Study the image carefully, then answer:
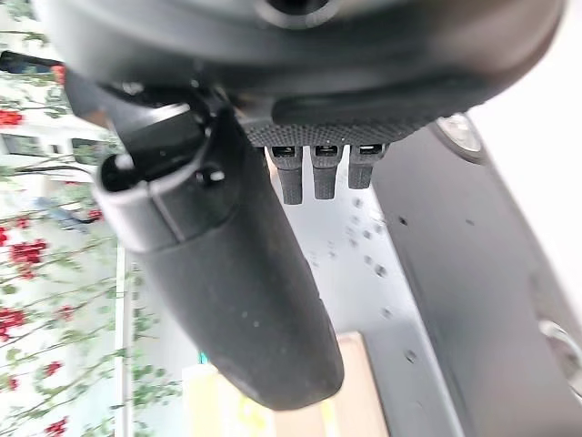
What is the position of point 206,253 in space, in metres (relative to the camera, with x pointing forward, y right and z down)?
(0.061, -0.018, 0.006)

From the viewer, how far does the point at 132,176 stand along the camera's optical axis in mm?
57

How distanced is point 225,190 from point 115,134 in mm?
23

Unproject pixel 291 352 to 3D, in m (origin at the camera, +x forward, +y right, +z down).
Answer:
(0.082, 0.001, 0.037)

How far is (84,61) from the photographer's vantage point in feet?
0.14

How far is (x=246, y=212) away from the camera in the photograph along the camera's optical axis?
0.06 m

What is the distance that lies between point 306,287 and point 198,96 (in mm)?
58

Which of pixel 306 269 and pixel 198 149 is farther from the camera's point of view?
pixel 306 269

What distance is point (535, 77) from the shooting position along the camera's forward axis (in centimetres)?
51.9

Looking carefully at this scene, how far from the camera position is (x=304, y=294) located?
0.08 meters

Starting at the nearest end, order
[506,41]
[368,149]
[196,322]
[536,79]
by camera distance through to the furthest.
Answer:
1. [506,41]
2. [196,322]
3. [368,149]
4. [536,79]

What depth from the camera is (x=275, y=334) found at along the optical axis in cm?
7.7

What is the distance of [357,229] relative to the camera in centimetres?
36.2

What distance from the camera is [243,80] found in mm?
48

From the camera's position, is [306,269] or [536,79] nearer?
[306,269]

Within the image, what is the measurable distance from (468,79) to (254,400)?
10.3 centimetres

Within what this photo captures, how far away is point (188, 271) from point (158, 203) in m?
0.02

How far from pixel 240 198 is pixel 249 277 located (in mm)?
20

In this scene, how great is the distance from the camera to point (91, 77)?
0.05m

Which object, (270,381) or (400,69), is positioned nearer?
(400,69)

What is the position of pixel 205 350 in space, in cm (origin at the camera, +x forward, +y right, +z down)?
(7.7, -2.3, 3.4)

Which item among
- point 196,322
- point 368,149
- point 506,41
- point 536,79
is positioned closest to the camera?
point 506,41
